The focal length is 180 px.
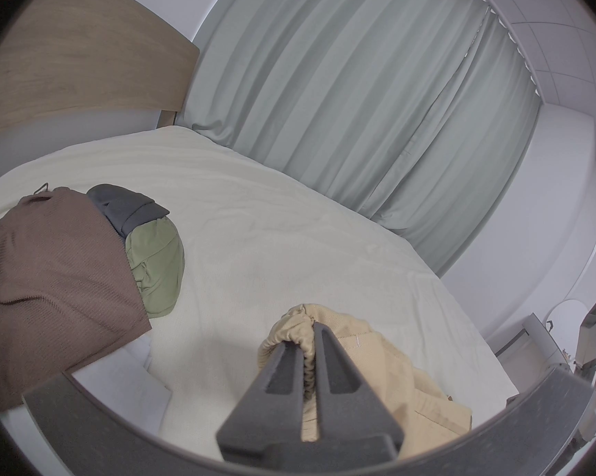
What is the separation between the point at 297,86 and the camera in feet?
2.67

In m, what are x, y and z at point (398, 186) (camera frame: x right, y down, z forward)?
(0.777, -0.397, 1.228)

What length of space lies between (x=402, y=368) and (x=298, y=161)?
114.0 cm

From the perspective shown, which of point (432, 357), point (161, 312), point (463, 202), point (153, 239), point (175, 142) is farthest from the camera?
point (463, 202)

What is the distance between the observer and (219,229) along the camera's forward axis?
363 mm

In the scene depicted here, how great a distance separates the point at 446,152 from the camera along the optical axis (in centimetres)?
100.0

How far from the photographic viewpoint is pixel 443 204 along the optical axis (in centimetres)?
124.4

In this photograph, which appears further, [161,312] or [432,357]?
[432,357]

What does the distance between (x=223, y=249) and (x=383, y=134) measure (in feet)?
3.91

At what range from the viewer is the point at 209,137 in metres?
0.92

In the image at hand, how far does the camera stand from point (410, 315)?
44.6 cm

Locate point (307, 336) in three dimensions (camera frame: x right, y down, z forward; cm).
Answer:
(0.4, 4.6, 7.6)

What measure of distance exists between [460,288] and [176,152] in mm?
2475

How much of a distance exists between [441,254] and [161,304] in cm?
212.1

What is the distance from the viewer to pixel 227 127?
0.93 meters

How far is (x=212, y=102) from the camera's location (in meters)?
0.79

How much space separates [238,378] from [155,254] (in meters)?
0.18

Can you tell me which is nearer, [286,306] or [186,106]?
[286,306]

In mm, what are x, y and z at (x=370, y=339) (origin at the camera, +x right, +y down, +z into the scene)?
(45, 65, 99)

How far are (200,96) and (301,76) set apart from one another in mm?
579

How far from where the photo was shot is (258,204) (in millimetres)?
550

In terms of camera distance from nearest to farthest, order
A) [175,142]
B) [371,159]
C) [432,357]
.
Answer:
[432,357] → [175,142] → [371,159]
